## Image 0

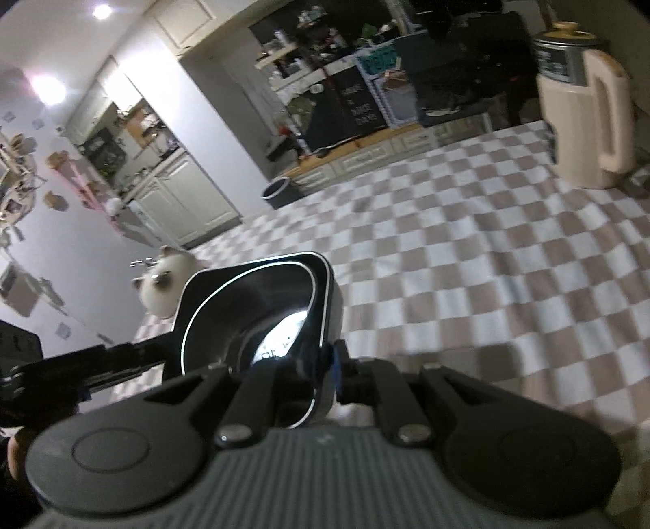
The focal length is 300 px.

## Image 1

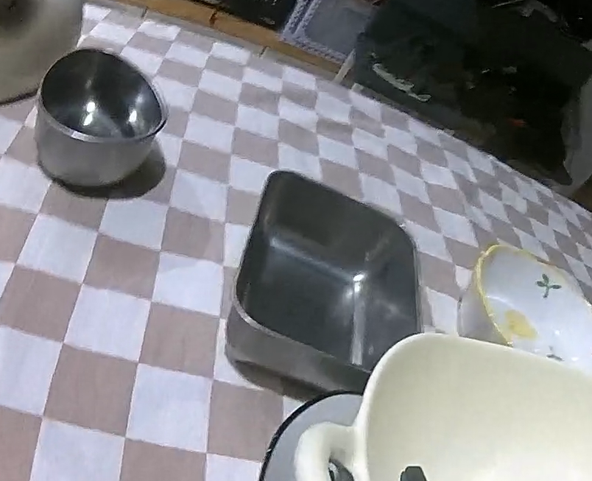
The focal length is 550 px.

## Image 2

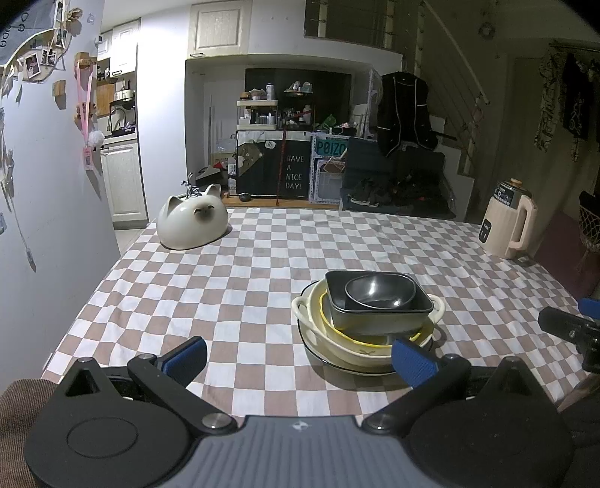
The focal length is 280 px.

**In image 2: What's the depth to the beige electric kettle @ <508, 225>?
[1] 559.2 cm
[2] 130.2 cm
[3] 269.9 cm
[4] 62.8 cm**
[4]

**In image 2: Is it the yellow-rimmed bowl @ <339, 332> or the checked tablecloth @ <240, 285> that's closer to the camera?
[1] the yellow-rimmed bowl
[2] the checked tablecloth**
[1]

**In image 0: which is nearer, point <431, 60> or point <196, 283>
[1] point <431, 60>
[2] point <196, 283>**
[2]

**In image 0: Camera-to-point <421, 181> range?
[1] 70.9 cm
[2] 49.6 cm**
[2]

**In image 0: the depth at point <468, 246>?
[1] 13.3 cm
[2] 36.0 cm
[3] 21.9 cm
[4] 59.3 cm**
[2]

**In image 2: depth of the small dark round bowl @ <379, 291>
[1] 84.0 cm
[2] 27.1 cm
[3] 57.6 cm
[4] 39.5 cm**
[4]

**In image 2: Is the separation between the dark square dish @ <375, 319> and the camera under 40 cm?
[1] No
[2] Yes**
[2]

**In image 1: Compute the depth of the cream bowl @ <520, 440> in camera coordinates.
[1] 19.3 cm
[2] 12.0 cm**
[1]

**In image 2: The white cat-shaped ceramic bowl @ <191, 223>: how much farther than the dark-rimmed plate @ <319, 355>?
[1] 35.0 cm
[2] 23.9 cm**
[2]

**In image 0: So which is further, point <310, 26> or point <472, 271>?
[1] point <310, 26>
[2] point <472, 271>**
[1]

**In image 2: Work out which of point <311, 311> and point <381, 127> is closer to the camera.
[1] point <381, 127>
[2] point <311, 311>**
[2]

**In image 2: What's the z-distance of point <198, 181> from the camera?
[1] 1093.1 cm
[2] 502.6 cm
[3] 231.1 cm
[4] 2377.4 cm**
[3]

